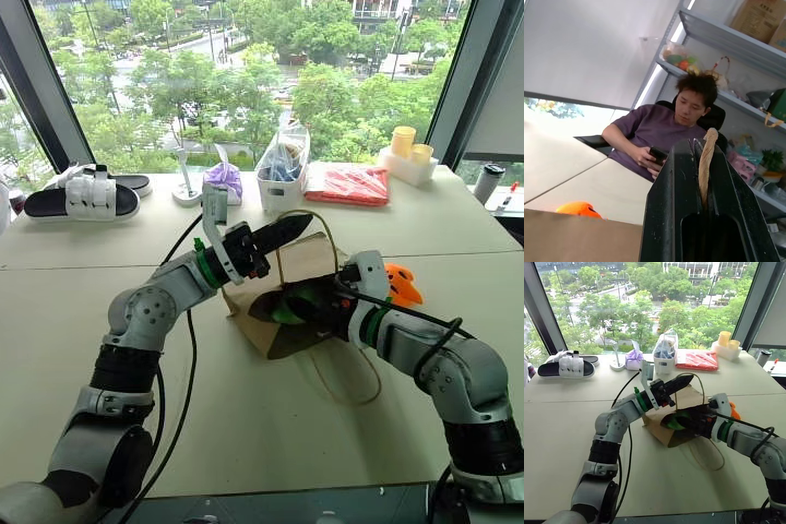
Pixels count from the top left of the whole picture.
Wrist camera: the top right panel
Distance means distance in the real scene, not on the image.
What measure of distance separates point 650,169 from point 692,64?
94.1cm

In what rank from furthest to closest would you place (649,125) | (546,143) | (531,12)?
(649,125) > (531,12) > (546,143)

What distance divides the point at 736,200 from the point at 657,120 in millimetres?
1029

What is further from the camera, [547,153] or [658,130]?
[658,130]

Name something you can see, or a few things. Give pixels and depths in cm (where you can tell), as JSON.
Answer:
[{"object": "brown cardboard boxes", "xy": [758, 19]}, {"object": "top grey metal shelf", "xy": [781, 57], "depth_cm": 128.0}]

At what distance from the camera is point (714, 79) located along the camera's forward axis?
99.7 centimetres

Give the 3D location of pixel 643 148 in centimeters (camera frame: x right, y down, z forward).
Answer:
(-4.2, 7.0, 87.8)

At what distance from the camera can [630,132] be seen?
109.5cm

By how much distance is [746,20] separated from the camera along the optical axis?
4.530 feet

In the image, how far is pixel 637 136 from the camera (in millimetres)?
1071

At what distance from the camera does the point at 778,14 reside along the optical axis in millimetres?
1343

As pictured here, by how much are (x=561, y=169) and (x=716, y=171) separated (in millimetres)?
473

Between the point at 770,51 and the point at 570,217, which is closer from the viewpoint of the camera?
the point at 570,217

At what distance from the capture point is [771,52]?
1290 millimetres

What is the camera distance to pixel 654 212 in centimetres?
6.0

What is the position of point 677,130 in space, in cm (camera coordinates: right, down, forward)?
(11.1, -0.4, 107.6)

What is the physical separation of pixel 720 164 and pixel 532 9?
1036 millimetres

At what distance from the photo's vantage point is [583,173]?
0.513 metres
